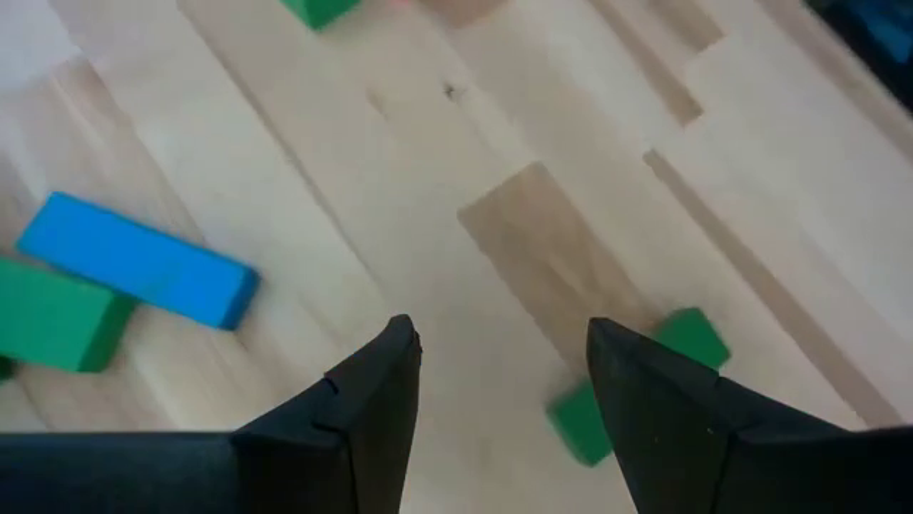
Question: depth of the green block near [582, 424]
Use metres. Roughly is fine.
Answer: 0.17

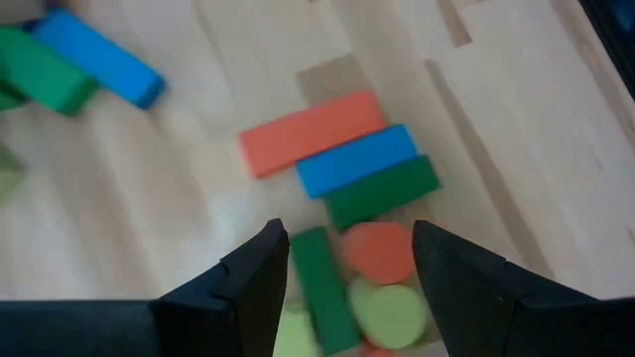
Question: depth of the red cylinder near [377, 251]
Use metres. Roughly is fine.
Answer: 0.15

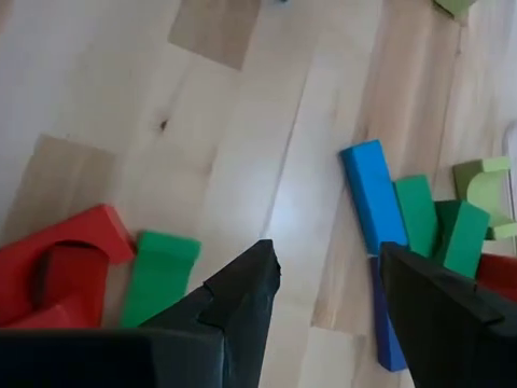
Question: depth of the red cylinder near [512, 277]
Use metres. Roughly is fine.
Answer: 0.22

